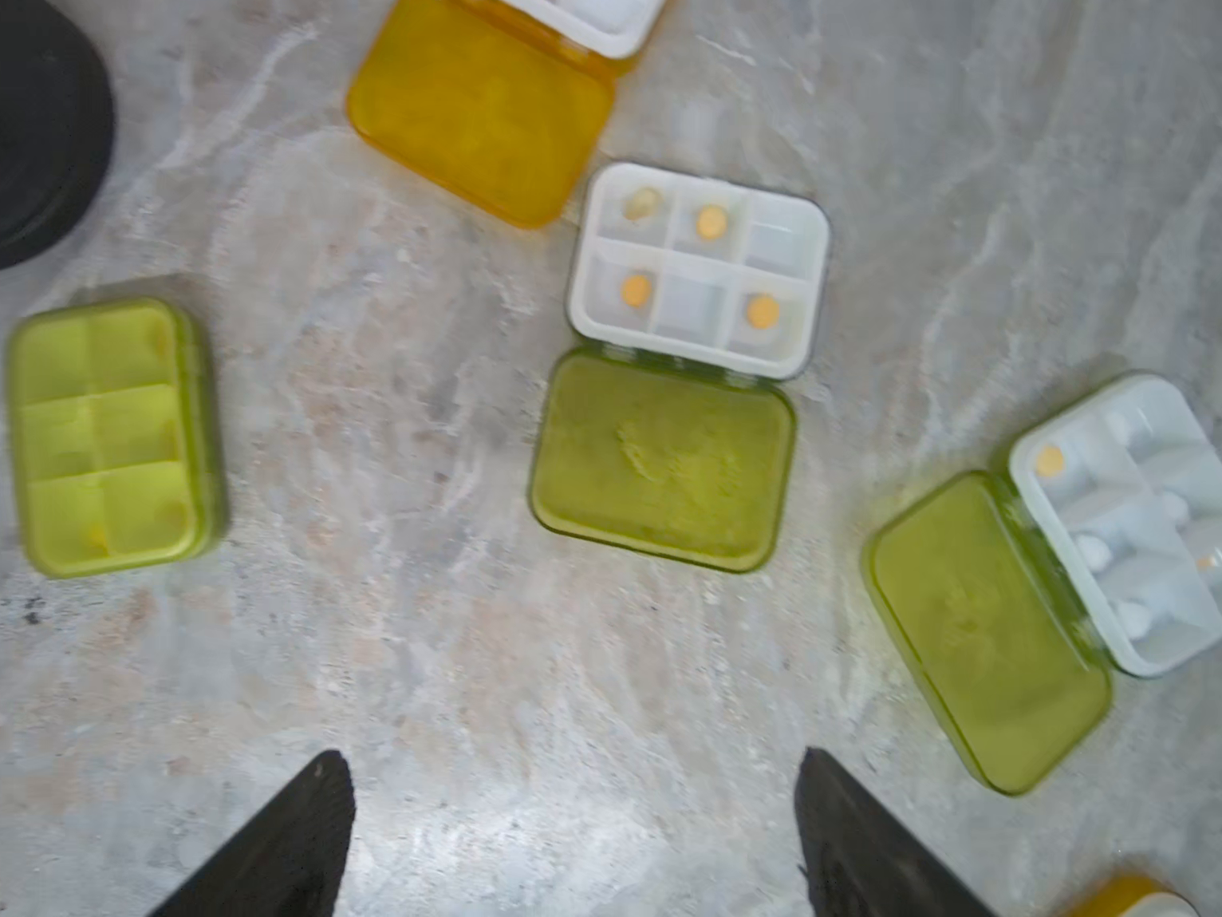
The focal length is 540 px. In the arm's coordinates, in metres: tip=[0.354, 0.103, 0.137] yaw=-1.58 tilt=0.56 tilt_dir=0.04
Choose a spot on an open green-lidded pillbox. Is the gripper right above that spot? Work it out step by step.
Open green-lidded pillbox: pixel (662, 459)
Where the gripper would land: (576, 631)
Error right in the picture ≈ 0.034 m
Error up in the picture ≈ 0.066 m
Picture right, in the arm's axes = (cos(yaw), sin(yaw)) = (cos(-1.58), sin(-1.58)) = (-0.009, -1.000)
Picture up, in the arm's axes = (-sin(yaw), cos(yaw)) = (1.000, -0.009)
Move = error right × picture right + error up × picture up = 0.034 × (-0.009, -1.000) + 0.066 × (1.000, -0.009) = (0.066, -0.035) m
New position = tip + move = (0.354, 0.103) + (0.066, -0.035) = (0.420, 0.068) m
Length of the move = √(0.066² + (-0.035)²) = 0.075 m
Lined up (within 0.02 m)? 0.075 ≥ 0.02, so no
